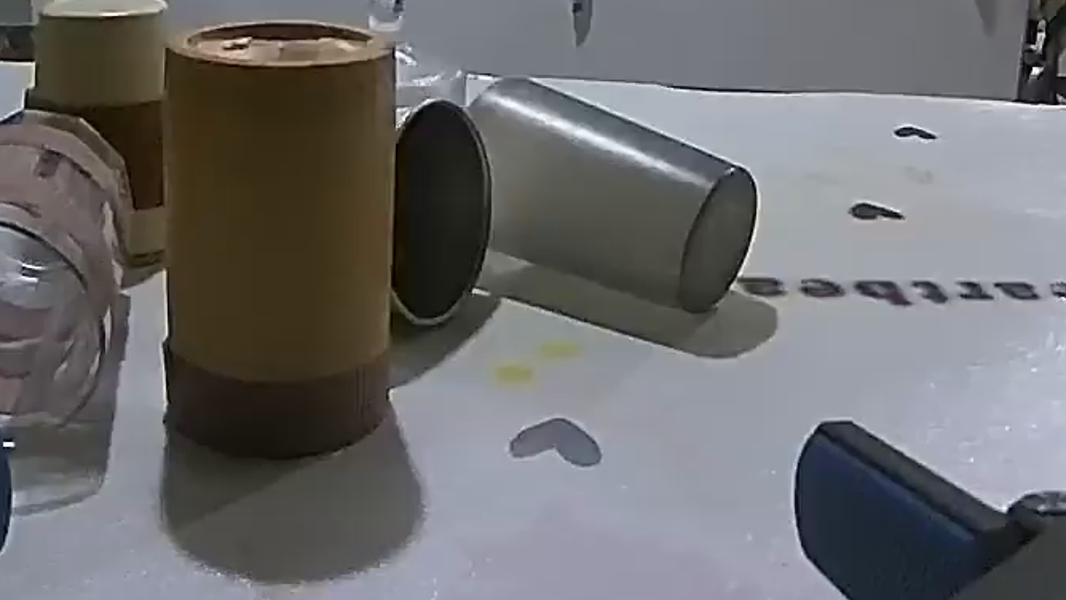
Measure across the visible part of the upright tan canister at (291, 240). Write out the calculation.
Actual span ~ 6.5 cm
Endpoints: (168, 240), (391, 240)
Apparent span = 391 - 168 = 223 px
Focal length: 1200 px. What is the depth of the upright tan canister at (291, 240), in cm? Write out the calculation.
Distance from the camera = focal length * actual span / apparent span = 1200 * 6.5 / 223 = 35.0 cm
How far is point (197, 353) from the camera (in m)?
0.343
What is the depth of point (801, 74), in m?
1.364
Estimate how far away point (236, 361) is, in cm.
33.7
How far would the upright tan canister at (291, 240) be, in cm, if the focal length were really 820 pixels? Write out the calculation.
Distance from the camera = focal length * actual span / apparent span = 820 * 6.5 / 223 = 23.9 cm
